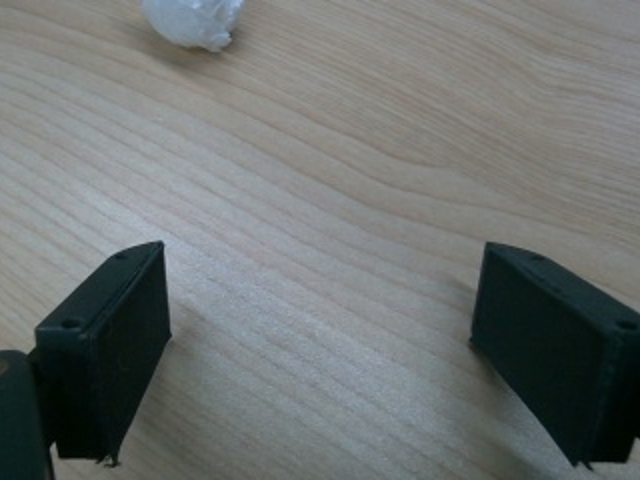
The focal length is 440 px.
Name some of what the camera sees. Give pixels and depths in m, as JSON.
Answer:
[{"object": "paper ball", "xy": [193, 23], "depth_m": 0.131}]

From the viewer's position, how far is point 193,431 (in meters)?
0.099

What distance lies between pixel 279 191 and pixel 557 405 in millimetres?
84

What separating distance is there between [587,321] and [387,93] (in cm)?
9.8

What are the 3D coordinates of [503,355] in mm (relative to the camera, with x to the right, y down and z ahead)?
(34, 22, 85)

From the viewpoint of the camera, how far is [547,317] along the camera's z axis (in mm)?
74

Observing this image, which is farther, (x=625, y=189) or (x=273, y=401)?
(x=625, y=189)

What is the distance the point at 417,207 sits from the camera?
0.126m

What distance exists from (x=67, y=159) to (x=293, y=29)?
8.9 centimetres

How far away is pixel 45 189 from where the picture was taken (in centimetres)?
12.3

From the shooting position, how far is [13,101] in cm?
13.7

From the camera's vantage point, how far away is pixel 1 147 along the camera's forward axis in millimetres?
129

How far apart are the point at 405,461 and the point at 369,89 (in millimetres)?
108

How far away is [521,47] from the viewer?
0.154 m

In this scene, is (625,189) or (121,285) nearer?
(121,285)

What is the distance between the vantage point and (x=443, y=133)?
0.137m

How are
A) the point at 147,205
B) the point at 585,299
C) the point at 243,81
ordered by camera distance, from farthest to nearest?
the point at 243,81, the point at 147,205, the point at 585,299

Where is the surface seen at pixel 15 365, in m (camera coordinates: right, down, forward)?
(-0.043, 0.017, 0.057)
